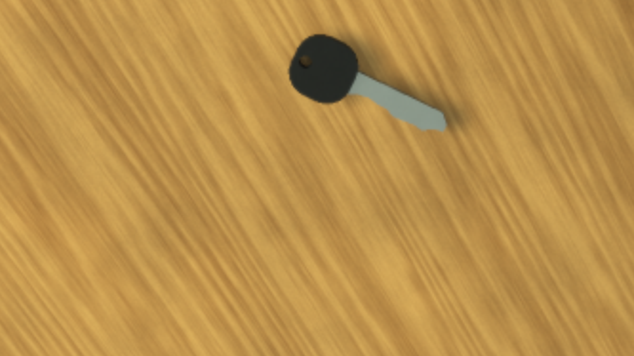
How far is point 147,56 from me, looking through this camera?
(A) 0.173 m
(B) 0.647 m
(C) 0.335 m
C
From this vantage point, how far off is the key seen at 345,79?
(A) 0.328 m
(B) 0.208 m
A
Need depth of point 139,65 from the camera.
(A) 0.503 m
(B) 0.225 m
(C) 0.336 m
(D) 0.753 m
C
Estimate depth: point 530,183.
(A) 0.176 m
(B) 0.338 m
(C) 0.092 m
B
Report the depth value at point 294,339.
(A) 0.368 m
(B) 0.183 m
A
